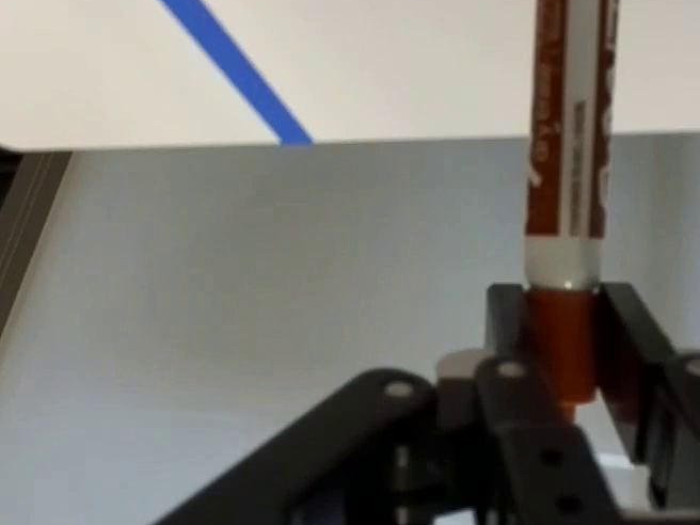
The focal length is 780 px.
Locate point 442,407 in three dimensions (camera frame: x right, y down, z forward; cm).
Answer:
(1.5, 2.3, 12.5)

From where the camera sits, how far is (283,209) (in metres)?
1.205

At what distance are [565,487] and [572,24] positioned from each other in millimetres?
98

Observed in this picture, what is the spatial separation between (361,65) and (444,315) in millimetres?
669

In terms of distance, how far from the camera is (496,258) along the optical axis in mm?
1026

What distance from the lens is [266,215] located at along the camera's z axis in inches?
47.82

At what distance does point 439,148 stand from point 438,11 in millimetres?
788

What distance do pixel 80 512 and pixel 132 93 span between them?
889 millimetres

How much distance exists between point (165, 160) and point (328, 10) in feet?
3.366

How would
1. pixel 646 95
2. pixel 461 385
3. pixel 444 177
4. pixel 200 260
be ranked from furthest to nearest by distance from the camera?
pixel 200 260 > pixel 444 177 > pixel 646 95 > pixel 461 385

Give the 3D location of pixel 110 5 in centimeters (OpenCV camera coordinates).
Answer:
(-12.0, -13.0, 40.4)

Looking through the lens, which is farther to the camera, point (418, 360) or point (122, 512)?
point (122, 512)

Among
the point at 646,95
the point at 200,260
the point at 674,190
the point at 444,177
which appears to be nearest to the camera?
the point at 646,95

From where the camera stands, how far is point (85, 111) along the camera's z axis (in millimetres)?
511

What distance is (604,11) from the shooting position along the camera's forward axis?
15.2 cm

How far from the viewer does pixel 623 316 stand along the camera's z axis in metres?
0.147

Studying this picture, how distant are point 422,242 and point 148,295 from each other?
0.458m

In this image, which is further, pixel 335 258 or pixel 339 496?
pixel 335 258

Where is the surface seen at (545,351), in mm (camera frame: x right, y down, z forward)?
(40, 18, 157)

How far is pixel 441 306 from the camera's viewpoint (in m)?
1.039

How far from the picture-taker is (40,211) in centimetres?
144.0

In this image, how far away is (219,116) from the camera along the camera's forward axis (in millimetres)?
480
